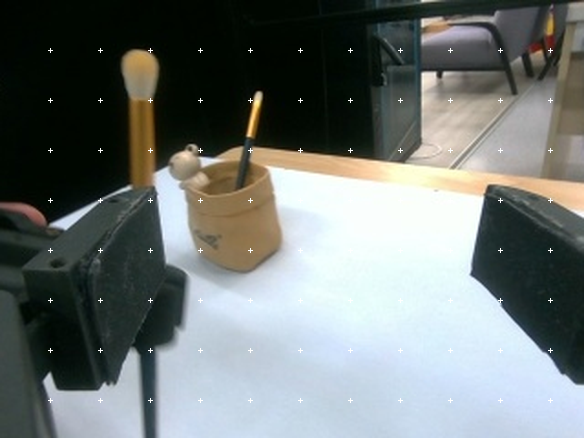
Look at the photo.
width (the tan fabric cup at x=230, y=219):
78 millimeters
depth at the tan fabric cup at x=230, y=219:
320 millimeters
